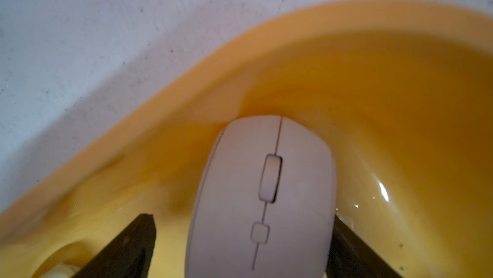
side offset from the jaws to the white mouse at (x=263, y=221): 0.007 m right
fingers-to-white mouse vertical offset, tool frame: 0.027 m up
